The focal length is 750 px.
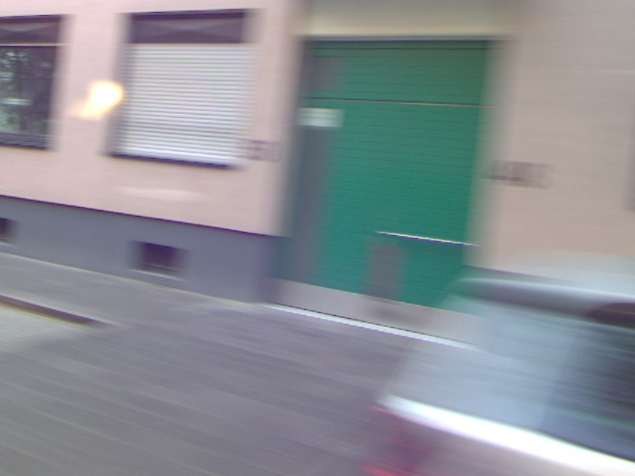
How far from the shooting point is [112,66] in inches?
401

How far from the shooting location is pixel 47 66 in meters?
13.2

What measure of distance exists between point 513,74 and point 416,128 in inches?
48.5

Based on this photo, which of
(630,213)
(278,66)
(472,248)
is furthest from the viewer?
(278,66)

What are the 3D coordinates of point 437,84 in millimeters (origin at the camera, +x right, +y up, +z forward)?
(1331, 1676, 8593)

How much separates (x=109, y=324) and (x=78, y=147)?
4045 millimetres

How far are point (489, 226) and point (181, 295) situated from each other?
3.79 metres

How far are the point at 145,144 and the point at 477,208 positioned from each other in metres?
4.53

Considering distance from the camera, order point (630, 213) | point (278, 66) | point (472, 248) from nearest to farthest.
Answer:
point (630, 213) < point (472, 248) < point (278, 66)

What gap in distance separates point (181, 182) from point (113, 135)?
144 cm

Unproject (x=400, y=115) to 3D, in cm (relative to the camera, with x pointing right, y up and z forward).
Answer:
(93, 136, 876)

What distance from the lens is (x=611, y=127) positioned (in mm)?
7569

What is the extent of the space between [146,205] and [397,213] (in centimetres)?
339

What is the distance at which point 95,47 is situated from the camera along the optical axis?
1030 cm

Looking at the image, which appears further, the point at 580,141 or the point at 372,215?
the point at 372,215

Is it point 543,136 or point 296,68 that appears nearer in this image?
point 543,136

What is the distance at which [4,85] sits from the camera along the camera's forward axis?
1244 centimetres

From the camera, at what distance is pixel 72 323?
292 inches

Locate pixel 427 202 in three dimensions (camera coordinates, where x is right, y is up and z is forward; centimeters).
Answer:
(122, 39, 863)

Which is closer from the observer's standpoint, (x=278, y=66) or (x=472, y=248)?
(x=472, y=248)

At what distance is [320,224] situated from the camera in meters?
9.17

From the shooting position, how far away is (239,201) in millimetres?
9282

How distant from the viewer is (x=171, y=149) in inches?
390
